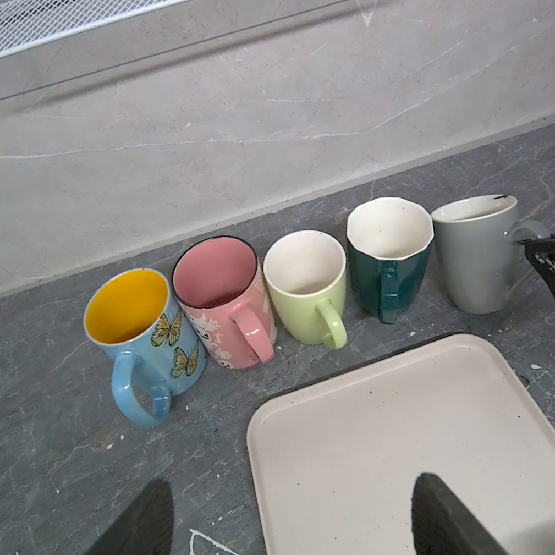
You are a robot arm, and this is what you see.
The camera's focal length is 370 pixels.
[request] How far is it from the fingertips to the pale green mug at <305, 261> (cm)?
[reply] 32.2 centimeters.
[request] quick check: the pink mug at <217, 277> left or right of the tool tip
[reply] Left.
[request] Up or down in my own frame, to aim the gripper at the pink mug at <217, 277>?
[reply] Down.
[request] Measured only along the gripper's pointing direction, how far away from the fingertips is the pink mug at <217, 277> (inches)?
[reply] 11.9 inches.
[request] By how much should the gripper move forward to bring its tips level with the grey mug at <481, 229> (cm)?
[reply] 27.6 centimeters.
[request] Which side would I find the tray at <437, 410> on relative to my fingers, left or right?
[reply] Right.
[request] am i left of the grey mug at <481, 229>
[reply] Yep.
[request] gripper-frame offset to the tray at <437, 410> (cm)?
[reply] Right 14.3 centimeters; down 17.1 centimeters; forward 21.3 centimeters.
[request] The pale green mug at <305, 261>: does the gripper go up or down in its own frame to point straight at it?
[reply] Down.
